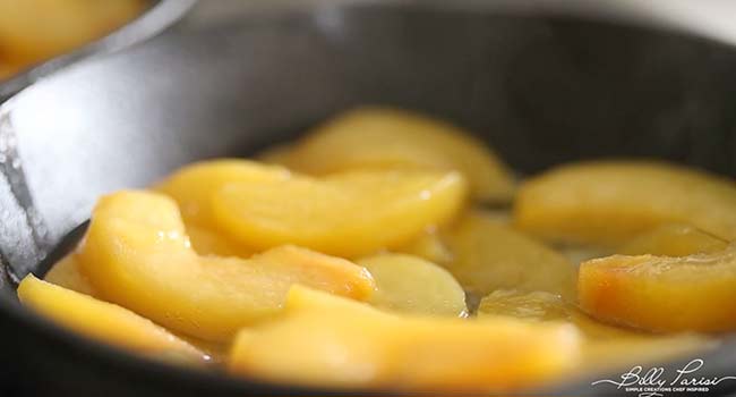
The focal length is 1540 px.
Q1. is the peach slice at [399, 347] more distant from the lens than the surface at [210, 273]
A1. No

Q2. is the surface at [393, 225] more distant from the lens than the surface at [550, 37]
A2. No

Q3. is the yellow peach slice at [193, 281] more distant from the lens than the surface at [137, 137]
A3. No

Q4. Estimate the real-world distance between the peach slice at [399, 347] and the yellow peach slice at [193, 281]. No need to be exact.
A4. Around 0.07 m.

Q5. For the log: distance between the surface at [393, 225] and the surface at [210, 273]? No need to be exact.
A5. Around 0.05 m.

